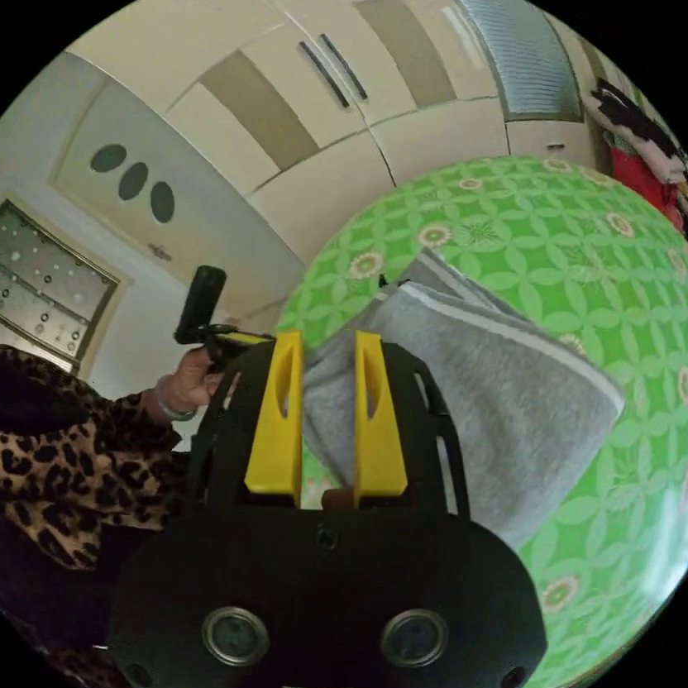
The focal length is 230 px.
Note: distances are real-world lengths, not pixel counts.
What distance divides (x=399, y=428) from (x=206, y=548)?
6.7 centimetres

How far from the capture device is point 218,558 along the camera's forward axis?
3.3cm

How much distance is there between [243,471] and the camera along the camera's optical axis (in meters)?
0.058

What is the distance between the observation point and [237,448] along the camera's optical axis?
0.064 meters

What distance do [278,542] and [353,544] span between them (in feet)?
0.057

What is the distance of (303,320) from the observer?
1.244 ft

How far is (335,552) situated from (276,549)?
1.3cm

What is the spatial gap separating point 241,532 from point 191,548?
0.014 meters

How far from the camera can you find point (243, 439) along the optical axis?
6.7cm

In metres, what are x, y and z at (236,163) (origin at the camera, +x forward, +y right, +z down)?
(0.605, -0.354, -0.629)

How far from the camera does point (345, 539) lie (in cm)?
4.0

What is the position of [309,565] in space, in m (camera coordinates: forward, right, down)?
(0.035, -0.007, 0.047)

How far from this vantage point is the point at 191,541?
3.4 cm

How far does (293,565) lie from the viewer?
0.035m

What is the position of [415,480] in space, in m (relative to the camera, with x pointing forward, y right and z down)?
(0.060, 0.022, 0.040)

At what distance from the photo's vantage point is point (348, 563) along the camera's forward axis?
0.118 feet

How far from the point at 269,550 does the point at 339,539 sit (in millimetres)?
16

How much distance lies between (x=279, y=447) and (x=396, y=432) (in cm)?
3.9
